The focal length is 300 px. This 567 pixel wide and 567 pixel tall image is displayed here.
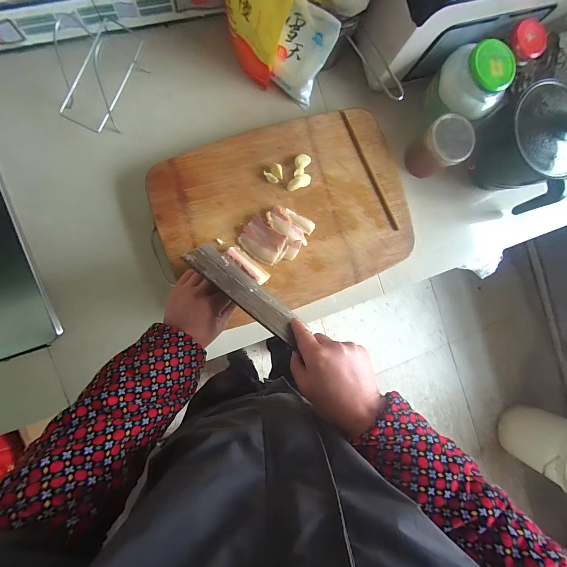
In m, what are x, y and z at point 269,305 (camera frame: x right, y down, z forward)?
(-0.019, 0.030, 0.408)

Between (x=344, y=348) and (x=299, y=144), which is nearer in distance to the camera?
(x=344, y=348)

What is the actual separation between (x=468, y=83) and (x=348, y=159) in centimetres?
22.2

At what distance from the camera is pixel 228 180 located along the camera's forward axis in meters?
0.498

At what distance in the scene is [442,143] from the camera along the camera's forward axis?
1.720 feet

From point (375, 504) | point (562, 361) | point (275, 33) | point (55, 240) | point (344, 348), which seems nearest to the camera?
point (375, 504)

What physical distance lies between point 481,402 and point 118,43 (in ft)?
6.135

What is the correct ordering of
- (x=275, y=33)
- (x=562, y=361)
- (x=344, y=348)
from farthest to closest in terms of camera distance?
(x=562, y=361) > (x=275, y=33) > (x=344, y=348)

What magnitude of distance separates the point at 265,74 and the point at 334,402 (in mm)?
528

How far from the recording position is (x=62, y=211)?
19.09 inches

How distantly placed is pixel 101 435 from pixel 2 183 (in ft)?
1.423

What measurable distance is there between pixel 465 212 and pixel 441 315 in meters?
0.969

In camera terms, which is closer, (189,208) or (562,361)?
(189,208)

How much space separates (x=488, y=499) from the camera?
286 millimetres

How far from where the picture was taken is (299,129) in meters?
0.519

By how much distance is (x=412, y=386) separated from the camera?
1.445m

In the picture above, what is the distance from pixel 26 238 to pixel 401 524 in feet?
1.966

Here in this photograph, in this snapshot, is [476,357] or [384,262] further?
[476,357]

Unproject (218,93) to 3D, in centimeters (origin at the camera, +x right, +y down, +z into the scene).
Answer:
(-11.7, -34.1, 53.8)

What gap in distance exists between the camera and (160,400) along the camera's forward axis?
1.156ft

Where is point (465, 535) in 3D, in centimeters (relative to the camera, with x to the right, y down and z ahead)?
(16.8, 23.2, 27.6)

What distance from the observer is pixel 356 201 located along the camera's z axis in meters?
0.535

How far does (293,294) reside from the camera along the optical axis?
52.4 cm
